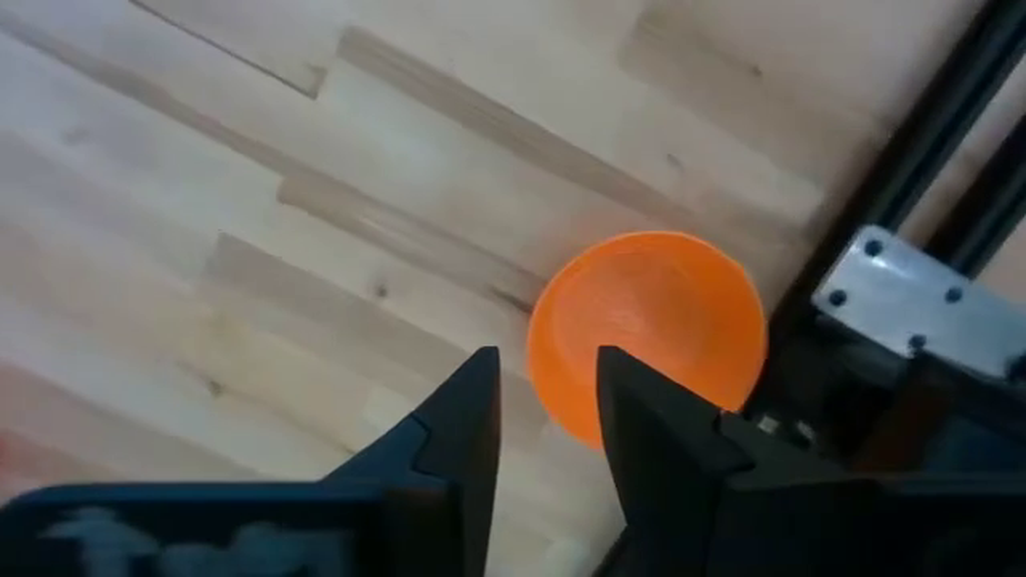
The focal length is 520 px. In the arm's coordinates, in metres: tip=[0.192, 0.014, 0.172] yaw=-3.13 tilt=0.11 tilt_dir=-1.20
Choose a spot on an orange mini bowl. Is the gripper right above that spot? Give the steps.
Orange mini bowl: pixel (653, 295)
Spot straight below the gripper: (542, 233)
Gap right in the image ≈ 0.063 m
Gap up in the image ≈ -0.034 m
Image right, in the arm's axes = (cos(yaw), sin(yaw)) = (cos(-3.13), sin(-3.13)) = (-1.000, -0.012)
Image up, in the arm's axes = (-sin(yaw), cos(yaw)) = (0.012, -1.000)
Move = gap right × image right + gap up × image up = 0.063 × (-1.000, -0.012) + (-0.034) × (0.012, -1.000) = (-0.063, 0.033) m
Goal = tip + move = (0.192, 0.014) + (-0.063, 0.033) = (0.129, 0.047) m
Length of the move = √((-0.063)² + 0.033²) = 0.071 m
Lined up (within 0.02 m)? 0.071 ≥ 0.02, so no
